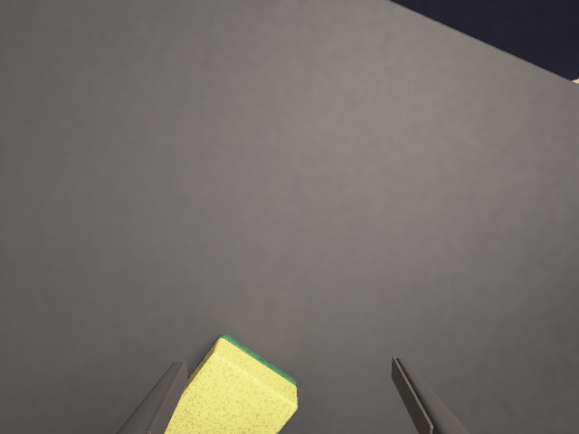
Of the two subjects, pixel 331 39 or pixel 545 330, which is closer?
pixel 331 39

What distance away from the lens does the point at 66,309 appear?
23.5cm

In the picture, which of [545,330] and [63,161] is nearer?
[63,161]

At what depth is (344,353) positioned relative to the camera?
0.24 metres

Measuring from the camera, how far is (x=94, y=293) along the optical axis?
233mm

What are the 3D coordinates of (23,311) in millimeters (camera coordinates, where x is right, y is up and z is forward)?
(-201, -71, 235)

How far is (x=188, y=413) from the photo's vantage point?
21.7cm

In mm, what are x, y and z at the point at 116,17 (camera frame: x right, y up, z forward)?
(-114, 131, 205)

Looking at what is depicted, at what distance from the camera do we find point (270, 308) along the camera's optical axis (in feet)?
0.77

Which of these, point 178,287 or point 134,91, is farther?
point 178,287

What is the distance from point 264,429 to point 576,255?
0.26 m

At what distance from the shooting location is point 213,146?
21.8cm

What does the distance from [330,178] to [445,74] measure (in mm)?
104

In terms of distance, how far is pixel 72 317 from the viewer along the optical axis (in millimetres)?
236

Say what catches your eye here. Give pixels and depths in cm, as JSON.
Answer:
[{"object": "sponge", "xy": [234, 394], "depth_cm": 21.5}]

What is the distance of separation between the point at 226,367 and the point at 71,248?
0.468 ft

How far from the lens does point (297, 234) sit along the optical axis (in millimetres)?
227

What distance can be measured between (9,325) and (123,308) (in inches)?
3.48
